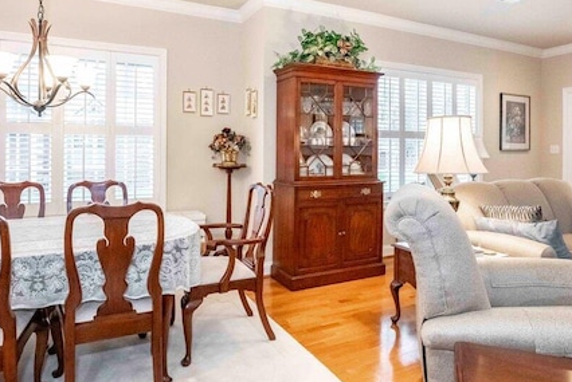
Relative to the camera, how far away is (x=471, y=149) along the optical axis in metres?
2.54

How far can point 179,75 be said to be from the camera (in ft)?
13.1

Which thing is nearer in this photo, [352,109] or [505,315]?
[505,315]

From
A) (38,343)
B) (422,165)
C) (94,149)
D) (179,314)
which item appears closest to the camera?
(38,343)

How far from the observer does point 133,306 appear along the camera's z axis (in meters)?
1.96

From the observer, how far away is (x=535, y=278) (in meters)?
1.95

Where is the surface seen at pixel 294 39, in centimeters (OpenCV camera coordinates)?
(8, -150, 395)

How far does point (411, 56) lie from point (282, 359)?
3.74 metres

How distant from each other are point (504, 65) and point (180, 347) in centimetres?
536

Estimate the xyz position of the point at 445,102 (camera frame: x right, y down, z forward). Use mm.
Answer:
(1966, -1108, 5097)

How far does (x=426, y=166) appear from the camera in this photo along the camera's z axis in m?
2.60

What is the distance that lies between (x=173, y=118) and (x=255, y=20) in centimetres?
127

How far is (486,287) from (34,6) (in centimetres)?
397

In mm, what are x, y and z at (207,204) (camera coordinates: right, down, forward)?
(-822, 133, 4251)

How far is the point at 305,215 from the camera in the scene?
3698mm

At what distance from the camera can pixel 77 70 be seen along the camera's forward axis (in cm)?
260

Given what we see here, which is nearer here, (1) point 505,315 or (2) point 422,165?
(1) point 505,315

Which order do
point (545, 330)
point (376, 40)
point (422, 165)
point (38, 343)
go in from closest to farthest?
point (545, 330)
point (38, 343)
point (422, 165)
point (376, 40)

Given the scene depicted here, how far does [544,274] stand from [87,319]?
2.10 metres

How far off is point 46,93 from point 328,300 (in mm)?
2572

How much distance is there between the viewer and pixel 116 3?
12.1ft

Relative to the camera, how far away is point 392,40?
461cm

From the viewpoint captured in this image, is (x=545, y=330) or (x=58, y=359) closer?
(x=545, y=330)
